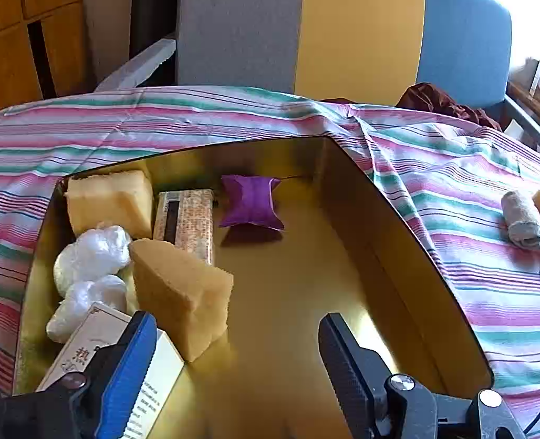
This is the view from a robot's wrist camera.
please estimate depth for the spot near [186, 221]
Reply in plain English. 268 mm or so.
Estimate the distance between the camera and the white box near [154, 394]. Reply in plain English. I'd say 159 mm.
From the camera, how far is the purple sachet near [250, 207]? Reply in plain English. The depth is 279 mm.
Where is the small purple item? The small purple item is inside the large open container, near its back wall.
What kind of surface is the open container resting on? A striped, multicoloured cloth
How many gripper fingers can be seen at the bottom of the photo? There are two gripper fingers.
